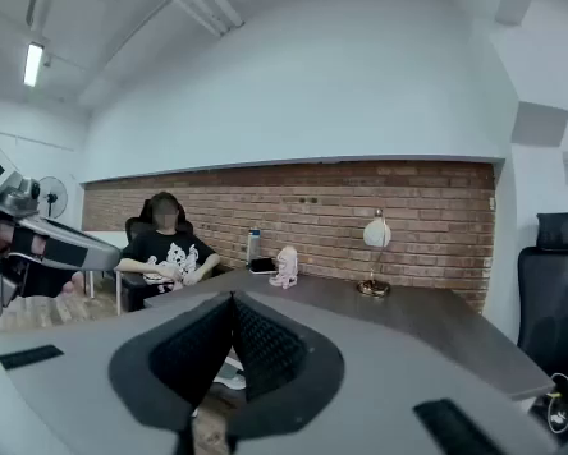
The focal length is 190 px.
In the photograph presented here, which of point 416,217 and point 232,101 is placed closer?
point 416,217

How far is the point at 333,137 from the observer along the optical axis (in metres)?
0.988

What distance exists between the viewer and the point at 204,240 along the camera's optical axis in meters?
1.451

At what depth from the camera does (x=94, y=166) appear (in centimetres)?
208.3

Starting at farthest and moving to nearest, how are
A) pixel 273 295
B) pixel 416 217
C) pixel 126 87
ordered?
pixel 126 87 > pixel 416 217 > pixel 273 295

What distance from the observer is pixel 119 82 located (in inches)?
70.99

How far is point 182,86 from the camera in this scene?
136.1cm

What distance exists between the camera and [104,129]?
2.005 metres

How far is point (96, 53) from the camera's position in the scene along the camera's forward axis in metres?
1.140

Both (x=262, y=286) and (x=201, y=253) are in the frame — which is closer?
(x=262, y=286)

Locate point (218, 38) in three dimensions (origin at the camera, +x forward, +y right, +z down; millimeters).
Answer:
(1219, -523, -1761)

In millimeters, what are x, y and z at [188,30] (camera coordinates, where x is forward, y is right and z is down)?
(1273, -929, -2167)

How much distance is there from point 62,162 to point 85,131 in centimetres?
84.6

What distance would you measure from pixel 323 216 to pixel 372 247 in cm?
32.6

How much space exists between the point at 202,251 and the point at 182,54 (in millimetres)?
2102

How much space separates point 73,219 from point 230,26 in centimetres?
424.5

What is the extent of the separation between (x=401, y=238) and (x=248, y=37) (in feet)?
5.991

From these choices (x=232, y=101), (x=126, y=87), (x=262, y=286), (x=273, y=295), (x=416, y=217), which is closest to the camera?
(x=273, y=295)

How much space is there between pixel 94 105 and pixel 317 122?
4457 mm

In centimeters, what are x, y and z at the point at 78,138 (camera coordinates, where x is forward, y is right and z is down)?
(216.7, -396.4, -164.3)

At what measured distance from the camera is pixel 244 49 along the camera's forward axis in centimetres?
113.5

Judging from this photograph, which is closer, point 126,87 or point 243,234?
point 243,234

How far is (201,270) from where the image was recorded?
1088 millimetres
